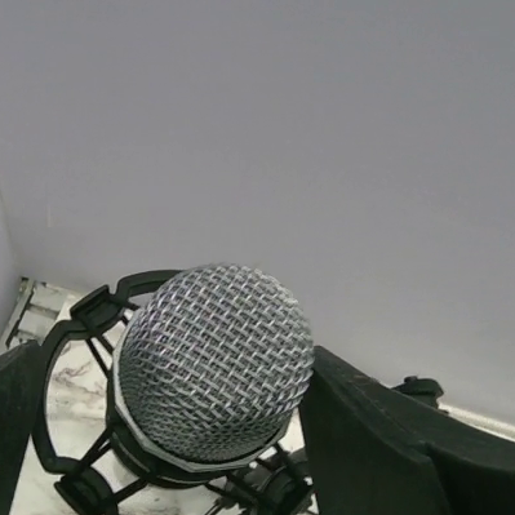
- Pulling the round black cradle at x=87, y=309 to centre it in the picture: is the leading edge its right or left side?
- right
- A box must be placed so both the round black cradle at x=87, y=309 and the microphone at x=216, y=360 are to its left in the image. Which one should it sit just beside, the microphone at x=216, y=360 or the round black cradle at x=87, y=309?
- the microphone
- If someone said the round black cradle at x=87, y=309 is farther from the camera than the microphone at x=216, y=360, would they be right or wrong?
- right
